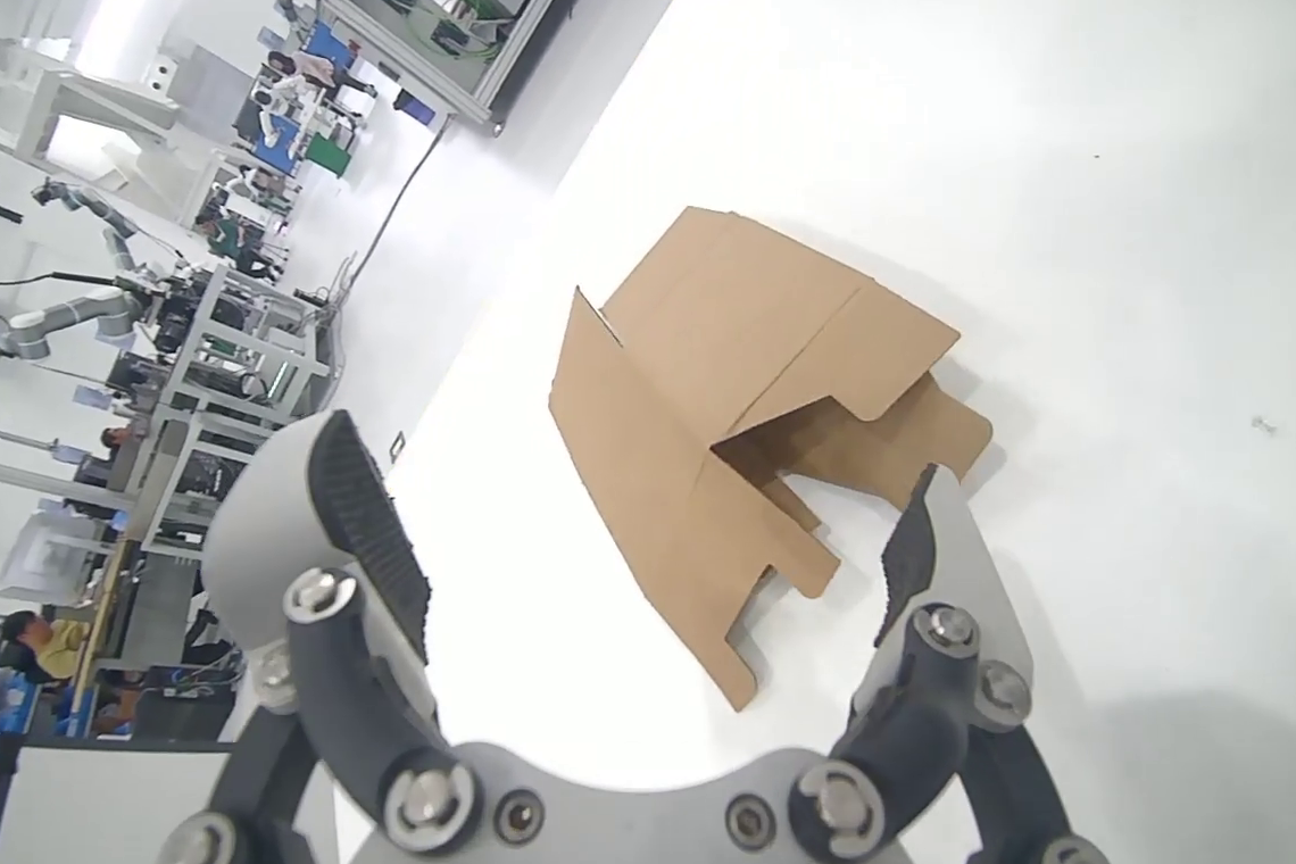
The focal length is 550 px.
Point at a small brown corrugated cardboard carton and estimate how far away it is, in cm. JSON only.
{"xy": [745, 359], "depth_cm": 20.3}
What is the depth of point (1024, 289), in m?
0.180
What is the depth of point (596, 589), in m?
0.281
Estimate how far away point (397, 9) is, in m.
2.421
